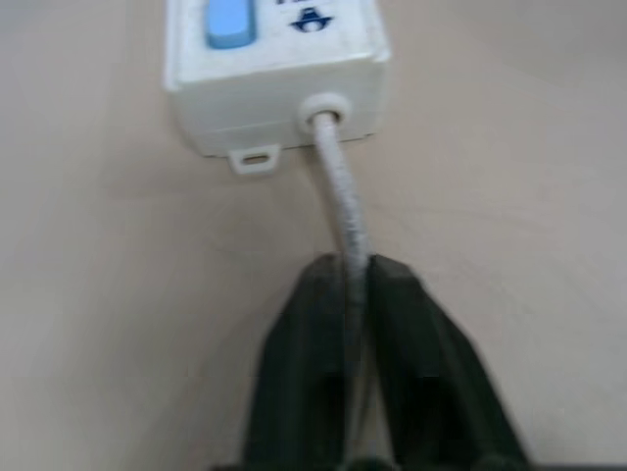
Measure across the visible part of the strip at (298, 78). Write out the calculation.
Real span ≈ 6.0 cm
Edge pixels: (164, 78), (385, 78)
Span in the image = 385 - 164 = 221 px
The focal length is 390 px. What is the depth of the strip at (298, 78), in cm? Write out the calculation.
Depth = focal length * real span / span in the image = 390 * 6.0 / 221 = 10.6 cm
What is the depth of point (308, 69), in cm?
9.9
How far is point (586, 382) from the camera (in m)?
0.098
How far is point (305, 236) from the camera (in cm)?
11.6
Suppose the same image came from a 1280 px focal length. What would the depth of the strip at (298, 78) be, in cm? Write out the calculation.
Depth = focal length * real span / span in the image = 1280 * 6.0 / 221 = 34.8 cm
